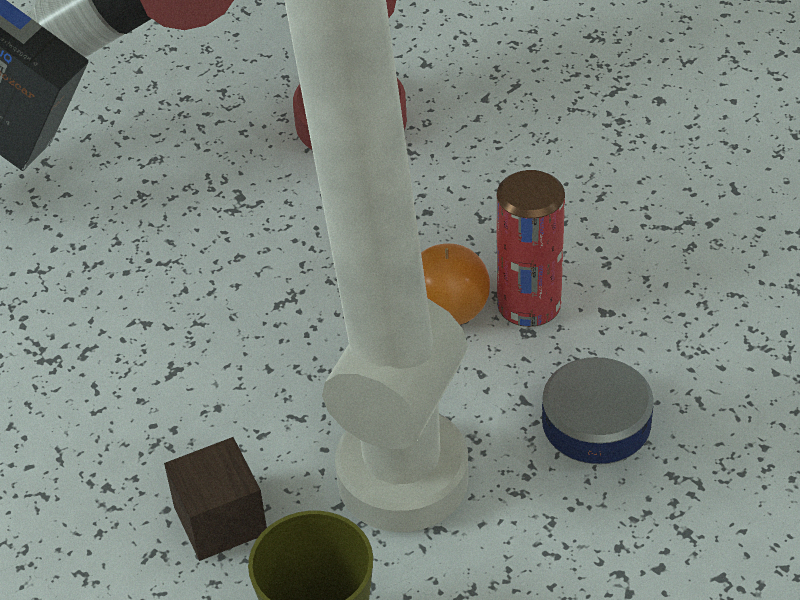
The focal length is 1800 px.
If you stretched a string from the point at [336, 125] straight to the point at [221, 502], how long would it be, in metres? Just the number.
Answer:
0.35
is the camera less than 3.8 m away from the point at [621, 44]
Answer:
Yes.
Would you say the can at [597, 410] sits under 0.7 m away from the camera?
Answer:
No.
